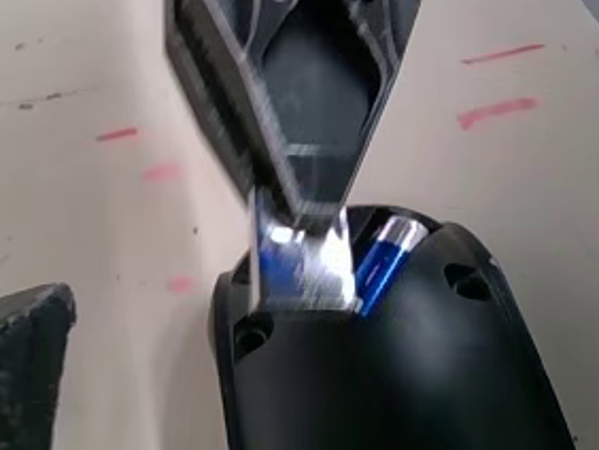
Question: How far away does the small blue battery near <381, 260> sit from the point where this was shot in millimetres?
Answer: 159mm

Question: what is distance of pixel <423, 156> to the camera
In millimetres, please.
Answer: 207mm

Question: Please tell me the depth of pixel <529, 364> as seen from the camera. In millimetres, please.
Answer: 149mm

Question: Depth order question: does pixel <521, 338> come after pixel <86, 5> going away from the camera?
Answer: no

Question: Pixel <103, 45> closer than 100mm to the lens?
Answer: no

